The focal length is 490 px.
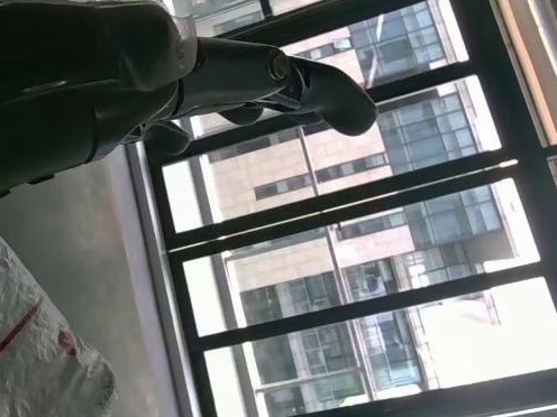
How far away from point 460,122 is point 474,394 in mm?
1314

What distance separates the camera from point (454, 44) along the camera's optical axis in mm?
2499

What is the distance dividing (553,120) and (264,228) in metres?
1.466

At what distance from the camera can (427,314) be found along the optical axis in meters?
2.463

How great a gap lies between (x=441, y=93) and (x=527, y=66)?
388mm

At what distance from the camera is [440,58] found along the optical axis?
2508mm

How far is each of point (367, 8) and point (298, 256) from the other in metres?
1.339

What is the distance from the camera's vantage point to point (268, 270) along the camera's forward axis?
2627mm

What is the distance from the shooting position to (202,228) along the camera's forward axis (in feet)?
8.898

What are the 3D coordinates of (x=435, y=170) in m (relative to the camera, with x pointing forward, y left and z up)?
(2.488, -0.769, 0.186)

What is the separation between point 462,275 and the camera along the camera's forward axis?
2.435 m

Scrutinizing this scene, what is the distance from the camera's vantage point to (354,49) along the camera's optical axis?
2602 millimetres

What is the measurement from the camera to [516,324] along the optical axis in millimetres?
2379

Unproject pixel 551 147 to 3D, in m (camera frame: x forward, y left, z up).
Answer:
(2.370, -1.261, 0.283)
